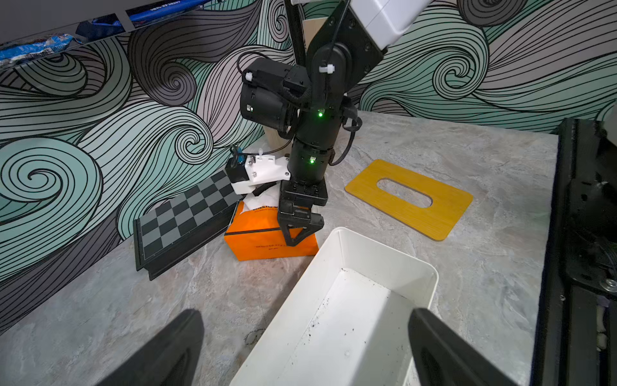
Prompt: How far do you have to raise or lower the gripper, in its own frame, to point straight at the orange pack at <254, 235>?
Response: 4.9 inches down

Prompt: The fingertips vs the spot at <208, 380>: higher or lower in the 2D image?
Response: higher

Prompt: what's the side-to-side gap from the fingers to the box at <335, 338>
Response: 1.6 inches right

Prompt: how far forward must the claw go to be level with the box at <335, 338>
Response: around 4.6 inches

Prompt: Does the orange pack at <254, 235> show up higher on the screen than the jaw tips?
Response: yes

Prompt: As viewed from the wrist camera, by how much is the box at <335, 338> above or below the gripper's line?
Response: 8.0 inches down

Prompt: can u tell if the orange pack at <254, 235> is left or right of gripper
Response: left

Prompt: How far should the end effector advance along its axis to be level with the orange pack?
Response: around 8.9 inches

